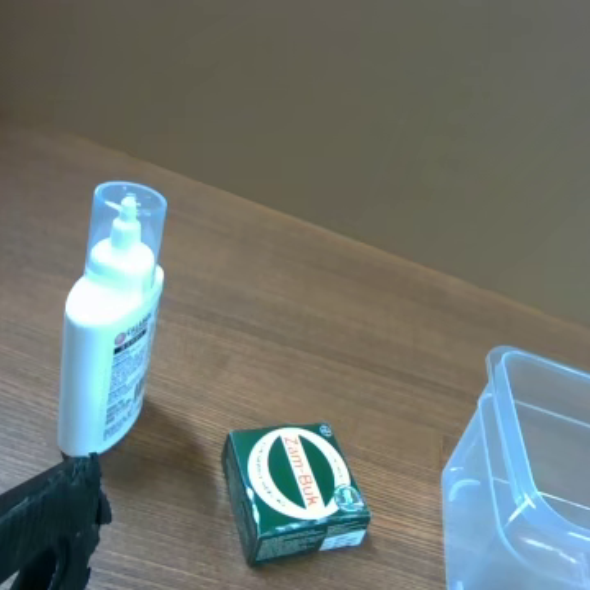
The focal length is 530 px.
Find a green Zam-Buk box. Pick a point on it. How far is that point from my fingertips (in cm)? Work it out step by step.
Where the fingertips would meet: pixel (356, 484), depth ~ 9.5 cm
Green Zam-Buk box: pixel (300, 508), depth ~ 25.9 cm
Ahead = object depth - fingertip depth = 25.9 - 9.5 = 16.4 cm
Right of the fingertips ~ -2.9 cm
Down from the fingertips ~ 7.0 cm
Total distance = sqrt(ahead**2 + right**2 + down**2) = sqrt(16.4**2 + (-2.9)**2 + 7.0**2) = 18.1 cm
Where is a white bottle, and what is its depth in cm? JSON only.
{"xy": [115, 295], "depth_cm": 23.0}
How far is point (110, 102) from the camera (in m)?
0.585
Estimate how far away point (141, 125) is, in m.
0.593
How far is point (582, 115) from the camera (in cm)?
53.8
